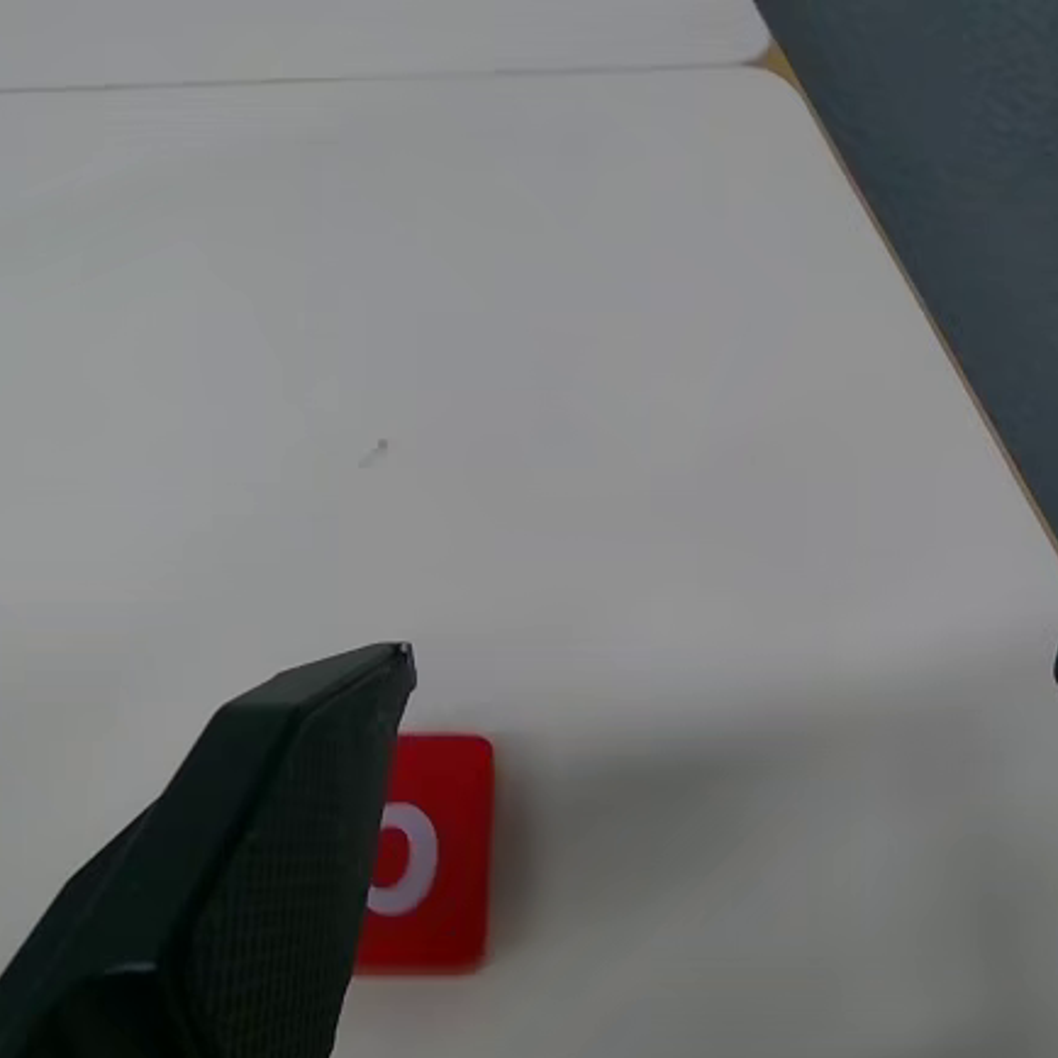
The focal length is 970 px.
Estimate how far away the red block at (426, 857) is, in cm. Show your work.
True size ≈ 2.9 cm
Edge pixels: (420, 971), (434, 737)
Size in pixels = √((434 − 420)² + (971 − 737)²) = 234 px
Depth = focal length × true size / size in pixels = 970 × 2.9 / 234 = 12.0 cm
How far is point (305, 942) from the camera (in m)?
0.074
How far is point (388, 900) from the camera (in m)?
0.118
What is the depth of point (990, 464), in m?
0.193
